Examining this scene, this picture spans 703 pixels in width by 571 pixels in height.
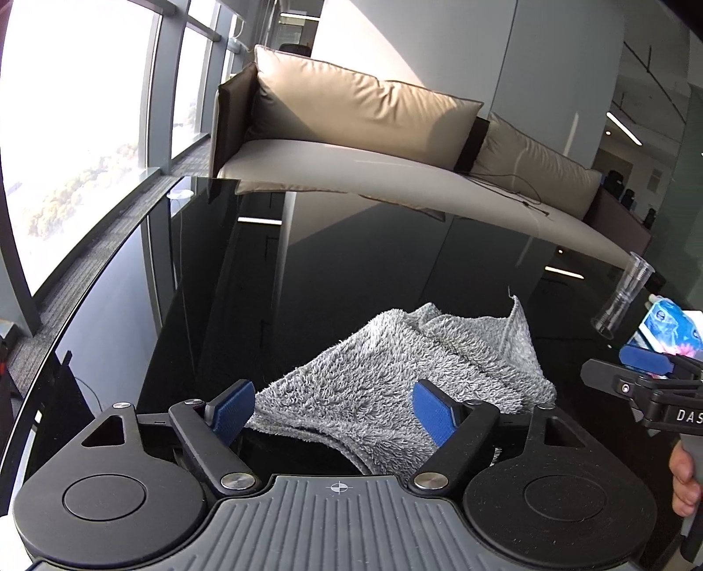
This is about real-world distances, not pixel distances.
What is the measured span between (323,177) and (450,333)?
0.684 m

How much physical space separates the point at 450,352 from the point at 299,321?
0.382 feet

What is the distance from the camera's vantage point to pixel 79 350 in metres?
0.180

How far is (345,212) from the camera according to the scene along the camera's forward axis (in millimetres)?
452

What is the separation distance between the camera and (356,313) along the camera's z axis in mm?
278

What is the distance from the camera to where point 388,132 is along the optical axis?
3.836ft

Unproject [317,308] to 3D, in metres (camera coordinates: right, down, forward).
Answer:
(-0.015, 0.001, 0.273)

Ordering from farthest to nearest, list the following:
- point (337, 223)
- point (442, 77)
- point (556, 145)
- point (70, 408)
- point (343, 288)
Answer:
point (556, 145), point (442, 77), point (337, 223), point (343, 288), point (70, 408)

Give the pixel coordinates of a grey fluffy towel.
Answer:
(395, 377)

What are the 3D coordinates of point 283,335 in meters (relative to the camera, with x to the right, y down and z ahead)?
(-0.038, 0.021, 0.239)

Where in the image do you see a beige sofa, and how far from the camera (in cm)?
(373, 145), 119.5 cm

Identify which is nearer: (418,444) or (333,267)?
(418,444)

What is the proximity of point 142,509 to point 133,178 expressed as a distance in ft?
6.936

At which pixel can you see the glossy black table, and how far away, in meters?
(307,281), 0.300 meters

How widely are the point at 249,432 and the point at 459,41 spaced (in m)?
1.853

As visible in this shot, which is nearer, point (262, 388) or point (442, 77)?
point (262, 388)

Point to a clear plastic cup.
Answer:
(623, 298)

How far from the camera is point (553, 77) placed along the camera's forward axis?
49.49 inches

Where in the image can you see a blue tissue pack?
[668, 325]

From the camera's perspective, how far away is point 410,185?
0.871m

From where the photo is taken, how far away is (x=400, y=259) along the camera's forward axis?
1.221ft

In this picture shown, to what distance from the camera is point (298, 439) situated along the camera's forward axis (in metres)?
0.158
